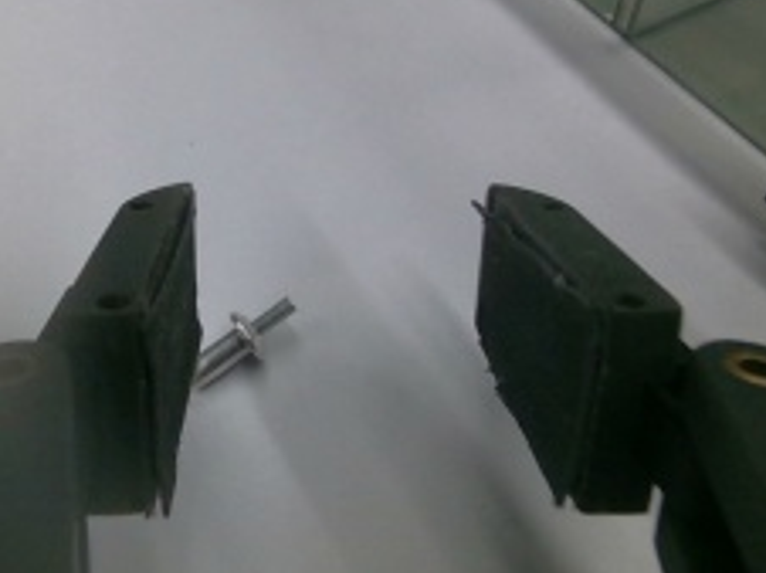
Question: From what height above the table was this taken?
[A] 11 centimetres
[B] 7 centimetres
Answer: [A] 11 centimetres

